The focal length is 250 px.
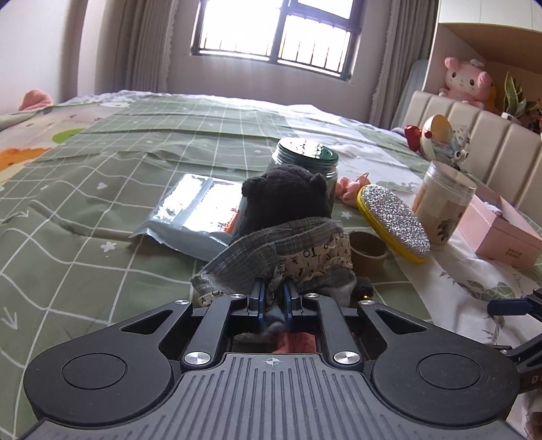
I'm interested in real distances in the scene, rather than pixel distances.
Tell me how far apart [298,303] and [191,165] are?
29.4cm

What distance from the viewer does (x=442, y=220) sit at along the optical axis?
270 millimetres

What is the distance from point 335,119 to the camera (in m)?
1.096

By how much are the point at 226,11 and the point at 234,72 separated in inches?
23.83

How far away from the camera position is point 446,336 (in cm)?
6.0

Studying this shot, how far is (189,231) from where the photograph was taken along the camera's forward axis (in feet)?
0.659

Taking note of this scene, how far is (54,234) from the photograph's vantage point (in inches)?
6.35

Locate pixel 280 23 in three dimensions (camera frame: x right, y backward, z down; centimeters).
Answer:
(7.2, -166.2, -169.5)

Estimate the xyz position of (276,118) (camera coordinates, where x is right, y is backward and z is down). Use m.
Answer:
(0.013, -0.765, -0.335)

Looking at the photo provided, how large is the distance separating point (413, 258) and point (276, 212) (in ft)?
0.511

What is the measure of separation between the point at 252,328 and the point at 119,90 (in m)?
2.268

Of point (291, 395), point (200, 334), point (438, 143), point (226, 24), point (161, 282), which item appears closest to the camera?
point (291, 395)

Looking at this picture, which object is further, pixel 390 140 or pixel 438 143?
pixel 390 140

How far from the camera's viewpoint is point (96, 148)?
0.352m

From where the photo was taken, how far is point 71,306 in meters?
0.122

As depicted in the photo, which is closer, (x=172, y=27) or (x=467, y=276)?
(x=467, y=276)

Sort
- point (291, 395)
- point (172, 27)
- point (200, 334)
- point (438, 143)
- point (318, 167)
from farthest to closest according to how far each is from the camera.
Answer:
point (172, 27)
point (438, 143)
point (318, 167)
point (200, 334)
point (291, 395)

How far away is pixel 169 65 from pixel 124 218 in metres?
2.060

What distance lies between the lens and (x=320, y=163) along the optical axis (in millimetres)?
236

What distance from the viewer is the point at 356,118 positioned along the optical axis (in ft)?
6.984

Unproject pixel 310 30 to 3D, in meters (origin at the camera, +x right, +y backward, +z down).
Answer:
(0.337, -1.724, -1.686)

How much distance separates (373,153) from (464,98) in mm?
1120

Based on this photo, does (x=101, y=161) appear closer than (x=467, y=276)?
No
